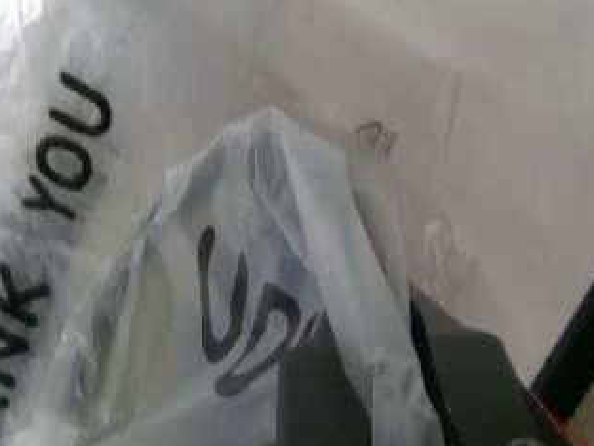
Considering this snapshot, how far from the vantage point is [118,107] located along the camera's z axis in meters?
0.336

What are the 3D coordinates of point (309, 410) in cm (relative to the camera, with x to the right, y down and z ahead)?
(0.2, 2.5, 10.6)

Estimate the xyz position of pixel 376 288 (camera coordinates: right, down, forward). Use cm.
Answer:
(1.6, 1.0, 12.3)

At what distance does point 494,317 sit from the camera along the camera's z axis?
1.560 ft

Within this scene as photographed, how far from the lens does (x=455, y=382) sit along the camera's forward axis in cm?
10.8

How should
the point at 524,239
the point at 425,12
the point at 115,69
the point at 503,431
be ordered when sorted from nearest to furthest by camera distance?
the point at 503,431 < the point at 115,69 < the point at 425,12 < the point at 524,239

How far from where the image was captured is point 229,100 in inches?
13.76

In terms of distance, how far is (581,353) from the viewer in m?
0.504

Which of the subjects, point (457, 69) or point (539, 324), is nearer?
point (457, 69)

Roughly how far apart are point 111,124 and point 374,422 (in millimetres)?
270

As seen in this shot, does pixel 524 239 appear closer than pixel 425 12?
No

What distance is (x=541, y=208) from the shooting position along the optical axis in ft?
1.509

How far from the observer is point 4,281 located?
1.201 feet

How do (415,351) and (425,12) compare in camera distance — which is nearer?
(415,351)

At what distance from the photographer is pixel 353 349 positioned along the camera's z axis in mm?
116

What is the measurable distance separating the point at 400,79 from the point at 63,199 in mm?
205

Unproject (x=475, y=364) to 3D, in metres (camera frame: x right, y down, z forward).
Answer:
(0.033, 0.020, 0.113)

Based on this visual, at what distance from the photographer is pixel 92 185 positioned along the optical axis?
0.358 meters

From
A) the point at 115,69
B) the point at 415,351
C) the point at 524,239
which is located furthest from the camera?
the point at 524,239

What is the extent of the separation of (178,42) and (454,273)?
0.676 feet

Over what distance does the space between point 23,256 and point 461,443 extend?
0.334m

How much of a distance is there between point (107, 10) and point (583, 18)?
0.999 ft

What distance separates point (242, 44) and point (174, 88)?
42mm
